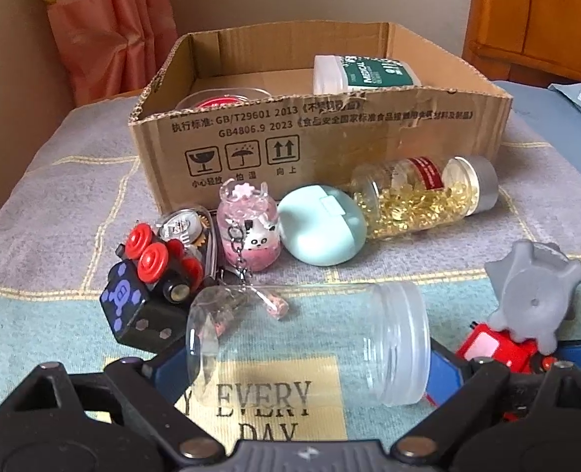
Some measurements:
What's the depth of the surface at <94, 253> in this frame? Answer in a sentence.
As far as I can tell, the surface at <94, 253> is 223 mm from the camera.
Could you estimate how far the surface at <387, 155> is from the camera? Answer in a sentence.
The z-distance from the camera to the surface at <387, 155> is 230 mm.
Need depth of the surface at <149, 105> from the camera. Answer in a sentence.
The surface at <149, 105> has a depth from the camera of 218 mm.
